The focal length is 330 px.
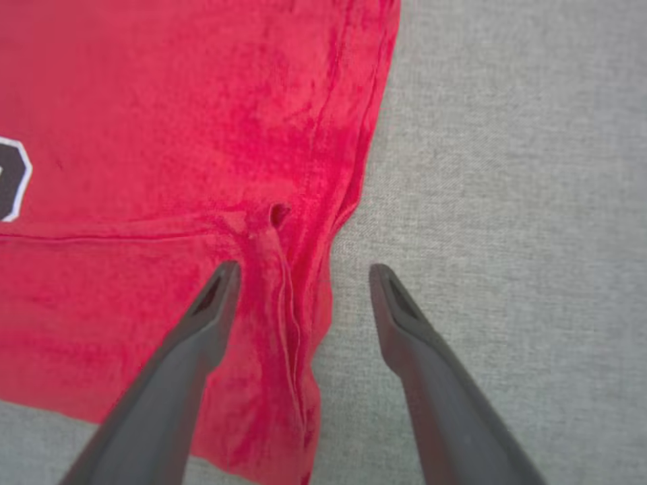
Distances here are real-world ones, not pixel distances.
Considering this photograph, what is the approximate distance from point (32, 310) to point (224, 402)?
0.094 meters

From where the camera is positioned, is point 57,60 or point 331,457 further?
point 57,60

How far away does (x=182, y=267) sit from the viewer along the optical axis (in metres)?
0.133

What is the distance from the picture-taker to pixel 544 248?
0.444ft

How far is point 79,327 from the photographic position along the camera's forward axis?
0.130 meters

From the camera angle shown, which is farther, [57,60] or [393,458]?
[57,60]

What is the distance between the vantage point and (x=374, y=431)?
127mm

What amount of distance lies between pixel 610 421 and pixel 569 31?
164 mm

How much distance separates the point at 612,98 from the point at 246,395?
0.647 ft

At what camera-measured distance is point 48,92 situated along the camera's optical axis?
143 millimetres

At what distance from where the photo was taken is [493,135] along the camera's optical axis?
0.143 m

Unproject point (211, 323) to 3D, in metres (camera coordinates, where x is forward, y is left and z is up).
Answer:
(0.079, 0.027, -0.020)

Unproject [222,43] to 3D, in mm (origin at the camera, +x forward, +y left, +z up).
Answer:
(147, 46, 92)

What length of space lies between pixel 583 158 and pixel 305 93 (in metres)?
0.117

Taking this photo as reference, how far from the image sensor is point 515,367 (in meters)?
0.129

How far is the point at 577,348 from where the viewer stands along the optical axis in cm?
13.0
